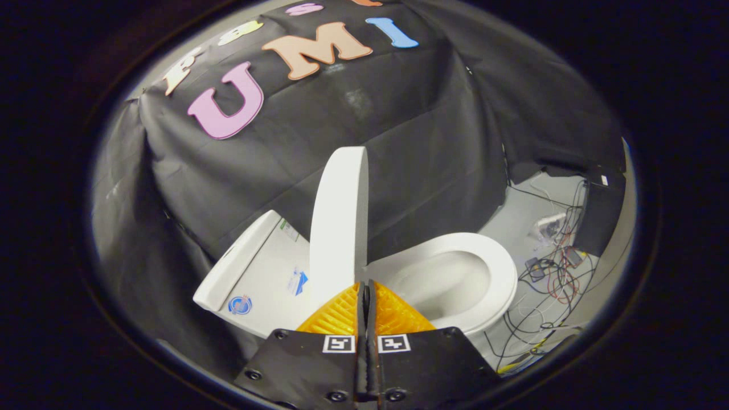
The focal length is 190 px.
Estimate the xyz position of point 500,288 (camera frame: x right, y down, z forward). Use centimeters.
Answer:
(24.8, 16.5, 25.8)

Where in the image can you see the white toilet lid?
[339, 222]

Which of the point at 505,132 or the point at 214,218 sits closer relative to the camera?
the point at 214,218

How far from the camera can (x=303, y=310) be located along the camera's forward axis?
33.2 centimetres

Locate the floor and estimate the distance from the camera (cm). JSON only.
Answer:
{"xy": [524, 213], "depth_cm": 73.7}

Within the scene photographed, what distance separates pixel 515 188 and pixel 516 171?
130mm

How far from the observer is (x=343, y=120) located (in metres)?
0.564

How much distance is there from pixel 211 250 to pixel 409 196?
86.3 cm

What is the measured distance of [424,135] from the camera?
669 mm

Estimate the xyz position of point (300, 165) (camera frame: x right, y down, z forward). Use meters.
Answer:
(-0.231, -0.181, 0.586)

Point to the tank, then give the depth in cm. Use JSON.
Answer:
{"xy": [259, 267], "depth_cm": 31.1}

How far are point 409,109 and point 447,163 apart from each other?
31.3cm

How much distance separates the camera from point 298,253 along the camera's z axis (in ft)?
1.420

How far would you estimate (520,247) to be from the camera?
2.010 feet

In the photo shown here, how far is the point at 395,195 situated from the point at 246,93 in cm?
72.5

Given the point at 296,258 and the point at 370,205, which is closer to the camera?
the point at 296,258

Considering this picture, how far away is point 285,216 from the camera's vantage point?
0.622 m

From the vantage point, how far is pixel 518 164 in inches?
34.53

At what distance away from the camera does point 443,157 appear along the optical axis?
2.375ft
